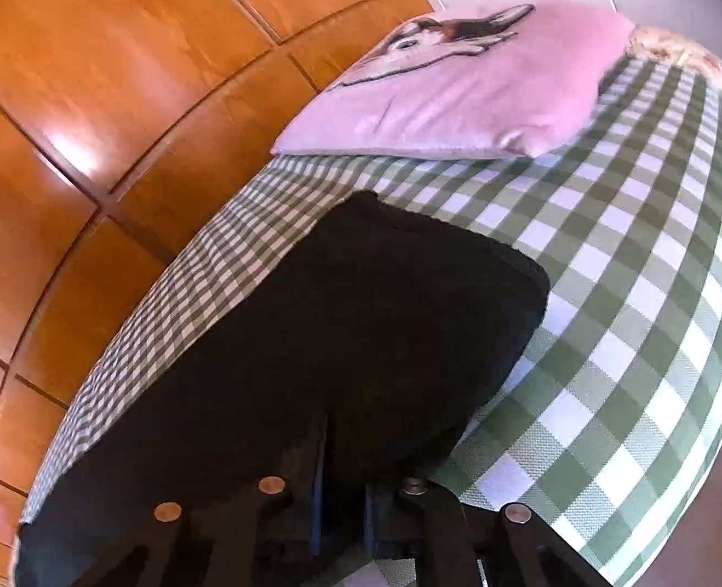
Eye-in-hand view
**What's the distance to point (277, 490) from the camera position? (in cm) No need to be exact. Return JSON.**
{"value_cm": 7}

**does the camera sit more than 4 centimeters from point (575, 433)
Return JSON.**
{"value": true}

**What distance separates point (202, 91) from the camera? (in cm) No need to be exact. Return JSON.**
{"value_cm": 44}

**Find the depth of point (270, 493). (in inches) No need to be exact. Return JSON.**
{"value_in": 3}

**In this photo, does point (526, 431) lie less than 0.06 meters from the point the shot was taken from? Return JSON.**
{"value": false}

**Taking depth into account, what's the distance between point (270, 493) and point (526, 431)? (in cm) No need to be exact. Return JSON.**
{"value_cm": 8}

